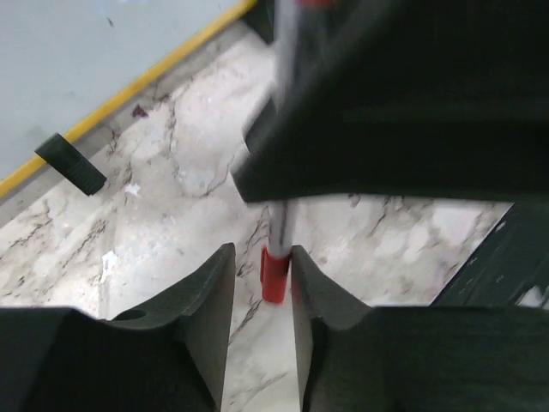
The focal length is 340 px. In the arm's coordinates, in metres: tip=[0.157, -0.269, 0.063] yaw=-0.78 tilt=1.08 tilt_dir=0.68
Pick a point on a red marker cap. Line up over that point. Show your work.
Red marker cap: at (275, 268)
Going straight down, the gripper lands at: (248, 258)
Error right in the image: about 0.005 m
Error up in the image: about -0.006 m
Image right, in the arm's axes = (cos(yaw), sin(yaw)) = (cos(-0.78), sin(-0.78)) = (0.711, -0.703)
Image up, in the arm's axes = (-sin(yaw), cos(yaw)) = (0.703, 0.711)
Move = error right * image right + error up * image up = 0.005 * (0.711, -0.703) + (-0.006) * (0.703, 0.711) = (-0.001, -0.008) m
New position = tip + move = (0.157, -0.269) + (-0.001, -0.008) = (0.156, -0.277) m
Length of the move = sqrt((-0.001)^2 + (-0.008)^2) = 0.008 m
Lined up to begin with (within 0.02 m)? 0.008 < 0.02, so yes
